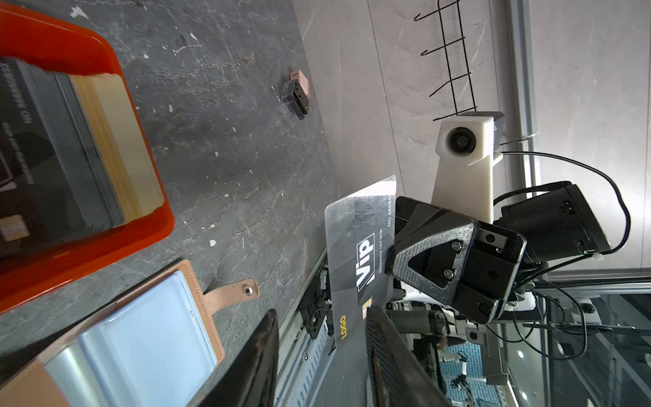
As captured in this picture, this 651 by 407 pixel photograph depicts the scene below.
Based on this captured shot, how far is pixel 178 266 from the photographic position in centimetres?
20.6

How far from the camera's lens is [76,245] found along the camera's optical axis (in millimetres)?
139

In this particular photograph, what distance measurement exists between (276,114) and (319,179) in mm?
184

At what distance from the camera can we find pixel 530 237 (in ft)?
0.685

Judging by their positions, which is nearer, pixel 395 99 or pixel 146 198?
pixel 146 198

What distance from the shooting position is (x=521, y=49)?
1.626 feet

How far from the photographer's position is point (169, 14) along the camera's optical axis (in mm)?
243

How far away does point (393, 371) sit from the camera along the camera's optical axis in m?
0.061

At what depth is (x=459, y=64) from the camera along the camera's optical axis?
0.550m

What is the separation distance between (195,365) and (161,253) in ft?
0.319

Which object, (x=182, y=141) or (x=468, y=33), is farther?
(x=468, y=33)

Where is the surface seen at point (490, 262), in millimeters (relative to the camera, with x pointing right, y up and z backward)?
(128, -50, -175)

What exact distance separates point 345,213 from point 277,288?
0.882 ft

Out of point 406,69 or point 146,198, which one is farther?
point 406,69

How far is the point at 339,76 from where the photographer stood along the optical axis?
648 millimetres

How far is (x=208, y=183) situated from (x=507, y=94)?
0.659 metres

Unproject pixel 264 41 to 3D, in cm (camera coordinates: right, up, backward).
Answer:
(-11.1, 25.9, -41.8)

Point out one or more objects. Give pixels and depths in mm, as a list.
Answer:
- black VIP card (355, 247): 119 mm
